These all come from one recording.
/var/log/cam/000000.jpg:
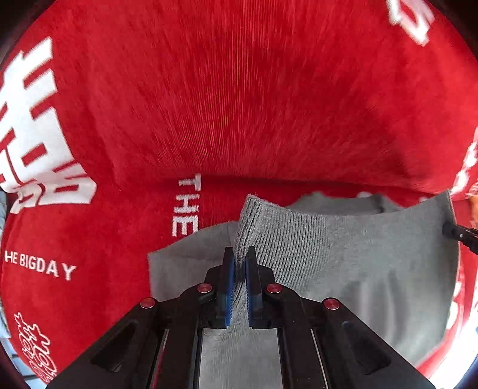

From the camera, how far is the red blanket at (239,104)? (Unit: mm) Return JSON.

{"answer_mm": 135}

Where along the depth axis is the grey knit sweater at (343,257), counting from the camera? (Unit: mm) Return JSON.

{"answer_mm": 155}

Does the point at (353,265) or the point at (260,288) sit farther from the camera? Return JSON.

{"answer": "point at (353,265)"}

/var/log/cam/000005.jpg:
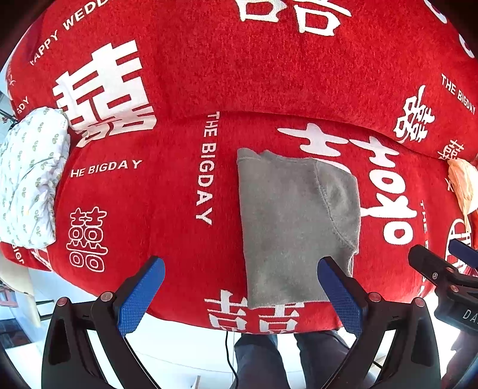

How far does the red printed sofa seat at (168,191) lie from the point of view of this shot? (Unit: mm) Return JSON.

{"answer_mm": 398}

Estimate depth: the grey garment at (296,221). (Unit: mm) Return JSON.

{"answer_mm": 306}

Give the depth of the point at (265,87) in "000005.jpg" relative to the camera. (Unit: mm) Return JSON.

{"answer_mm": 330}

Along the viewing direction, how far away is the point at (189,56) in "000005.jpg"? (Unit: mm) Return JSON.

{"answer_mm": 283}

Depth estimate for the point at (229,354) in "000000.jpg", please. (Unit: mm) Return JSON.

{"answer_mm": 122}

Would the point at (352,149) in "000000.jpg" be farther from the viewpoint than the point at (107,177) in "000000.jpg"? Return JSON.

{"answer": false}

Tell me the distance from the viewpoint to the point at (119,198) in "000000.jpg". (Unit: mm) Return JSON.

{"answer_mm": 241}

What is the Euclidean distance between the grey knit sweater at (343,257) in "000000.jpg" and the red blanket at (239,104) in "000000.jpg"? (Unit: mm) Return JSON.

{"answer_mm": 168}

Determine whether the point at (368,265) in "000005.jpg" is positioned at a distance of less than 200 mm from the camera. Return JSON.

{"answer": false}

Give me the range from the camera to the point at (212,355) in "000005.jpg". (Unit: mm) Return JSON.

{"answer_mm": 717}

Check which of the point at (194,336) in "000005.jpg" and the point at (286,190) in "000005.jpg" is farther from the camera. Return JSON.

{"answer": "point at (194,336) in \"000005.jpg\""}

